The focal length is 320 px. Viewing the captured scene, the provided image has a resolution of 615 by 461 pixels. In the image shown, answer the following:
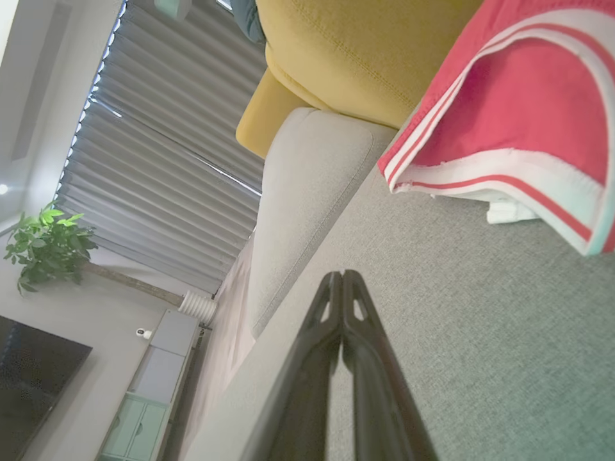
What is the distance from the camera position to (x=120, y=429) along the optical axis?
2092mm

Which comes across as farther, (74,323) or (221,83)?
(221,83)

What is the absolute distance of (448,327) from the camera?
0.166m

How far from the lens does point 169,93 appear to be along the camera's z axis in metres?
3.505

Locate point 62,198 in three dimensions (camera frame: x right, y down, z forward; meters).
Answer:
(-2.707, -0.344, 3.749)

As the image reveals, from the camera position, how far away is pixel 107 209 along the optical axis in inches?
151.18

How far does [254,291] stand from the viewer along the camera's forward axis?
0.763 metres

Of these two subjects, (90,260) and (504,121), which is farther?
(90,260)

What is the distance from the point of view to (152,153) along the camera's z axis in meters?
3.682

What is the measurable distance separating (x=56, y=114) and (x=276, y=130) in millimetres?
2277

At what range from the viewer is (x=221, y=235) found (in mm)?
4137

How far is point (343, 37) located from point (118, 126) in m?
3.764

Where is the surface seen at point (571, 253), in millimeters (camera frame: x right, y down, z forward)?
(118, 10, 129)

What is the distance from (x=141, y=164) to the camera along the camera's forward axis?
3.705 metres

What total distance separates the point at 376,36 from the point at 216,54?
347.5 centimetres

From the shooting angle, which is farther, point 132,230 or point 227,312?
point 132,230

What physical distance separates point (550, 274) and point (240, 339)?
220.3 cm

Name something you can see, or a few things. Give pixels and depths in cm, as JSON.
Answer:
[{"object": "plant", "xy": [47, 247], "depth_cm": 328.8}]
